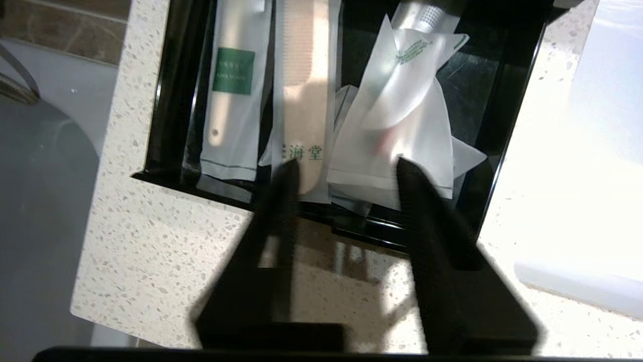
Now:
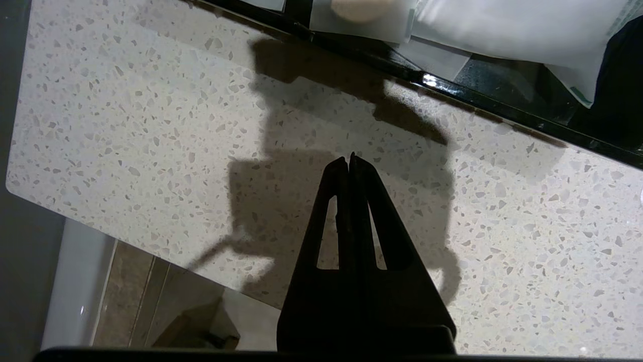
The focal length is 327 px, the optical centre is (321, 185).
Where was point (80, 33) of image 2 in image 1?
[126, 201]
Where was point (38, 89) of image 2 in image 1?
[97, 239]
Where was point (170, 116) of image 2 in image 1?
[186, 249]
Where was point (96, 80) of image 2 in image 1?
[136, 230]
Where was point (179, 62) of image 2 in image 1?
[191, 214]
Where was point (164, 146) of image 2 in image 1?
[183, 270]
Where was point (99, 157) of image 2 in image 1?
[138, 282]
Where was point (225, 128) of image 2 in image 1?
[225, 254]
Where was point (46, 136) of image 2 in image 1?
[101, 270]
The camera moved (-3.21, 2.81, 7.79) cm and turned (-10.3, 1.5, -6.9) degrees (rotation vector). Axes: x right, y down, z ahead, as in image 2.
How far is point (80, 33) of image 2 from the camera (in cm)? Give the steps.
Same point in image 1: (126, 201)
Lens distortion: small
Without the rotation = (126, 201) rotated by (10.3, -1.5, 6.9) degrees = (114, 117)
Parallax in y = 117 - 33 = 84 px
Pixels from centre = 117 - 185 = -68 px
Depth = (focal length * move down - pixels from centre * move ahead) / parallax = (327 * 2.81 - (-68) * 7.79) / 84 = (918.87 - (-529.72)) / 84 = 1448.59 / 84 = 17.2 cm
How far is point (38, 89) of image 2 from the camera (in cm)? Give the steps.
Same point in image 1: (97, 239)
Lens distortion: small
Without the rotation = (97, 239) rotated by (10.3, -1.5, 6.9) degrees = (84, 152)
Parallax in y = 152 - 89 = 63 px
Pixels from centre = 152 - 185 = -33 px
Depth = (focal length * move down - pixels from centre * move ahead) / parallax = (327 * 2.81 - (-33) * 7.79) / 63 = (918.87 - (-257.07)) / 63 = 1175.94 / 63 = 18.7 cm
